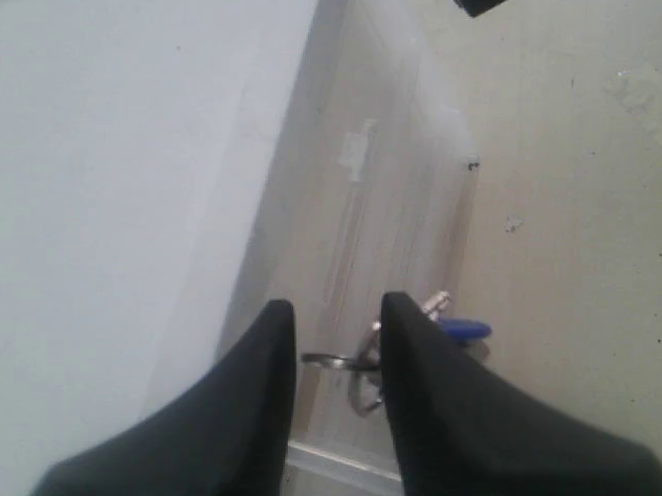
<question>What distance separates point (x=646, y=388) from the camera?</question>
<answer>About 0.290 m.</answer>
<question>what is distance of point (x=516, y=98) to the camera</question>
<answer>It's roughly 0.378 m from the lens.</answer>
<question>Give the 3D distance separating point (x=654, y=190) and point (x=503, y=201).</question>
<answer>About 0.088 m.</answer>
